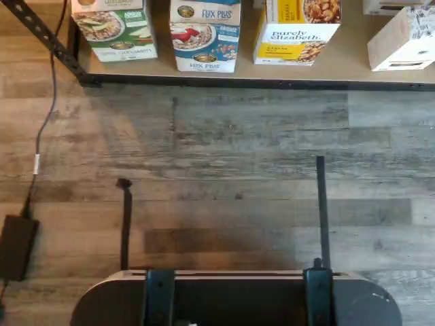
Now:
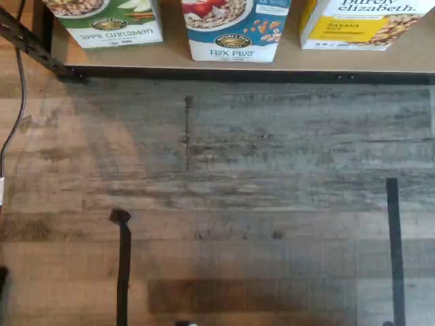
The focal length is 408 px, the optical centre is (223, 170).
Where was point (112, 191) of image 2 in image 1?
[118, 165]
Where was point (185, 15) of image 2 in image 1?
[173, 40]
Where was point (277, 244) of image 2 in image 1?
[238, 203]
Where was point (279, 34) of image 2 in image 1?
[235, 53]
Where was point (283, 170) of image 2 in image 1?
[243, 150]
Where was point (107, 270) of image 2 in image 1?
[114, 222]
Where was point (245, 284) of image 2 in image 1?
[215, 232]
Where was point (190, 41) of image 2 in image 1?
[176, 57]
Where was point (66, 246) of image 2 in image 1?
[84, 205]
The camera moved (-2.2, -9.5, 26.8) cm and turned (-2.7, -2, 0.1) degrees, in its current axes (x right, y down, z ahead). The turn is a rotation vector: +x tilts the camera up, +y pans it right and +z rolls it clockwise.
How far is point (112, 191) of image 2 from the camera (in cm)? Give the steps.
In image 1: (118, 165)
Lens distortion: small
With the camera's turn undone = (118, 165) rotated by (2.7, 2, -0.1) degrees = (133, 146)
Shift in y = 146 - 191 = -45 px
Pixels from centre = 146 - 170 = -24 px
Depth = (focal length × move down - pixels from centre × move ahead) / shift = (408 × (-9.5) - (-24) × 26.8) / (-45) = (-3876 - (-643.2)) / (-45) = -3232.8 / (-45) = 71.8 cm
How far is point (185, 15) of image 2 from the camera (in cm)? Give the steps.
In image 1: (173, 40)
Lens distortion: small
With the camera's turn undone = (173, 40) rotated by (2.7, 2, -0.1) degrees = (186, 19)
Shift in y = 19 - 15 = 4 px, too small to triangulate
Estimated depth ≈ 49.5 cm
